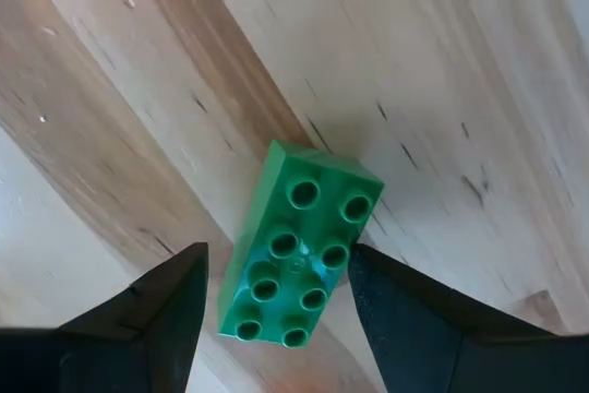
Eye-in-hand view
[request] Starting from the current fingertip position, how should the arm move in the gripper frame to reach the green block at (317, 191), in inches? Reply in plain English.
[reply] 0.3 in right, 1.0 in up and 0.2 in back to reach the green block at (317, 191).
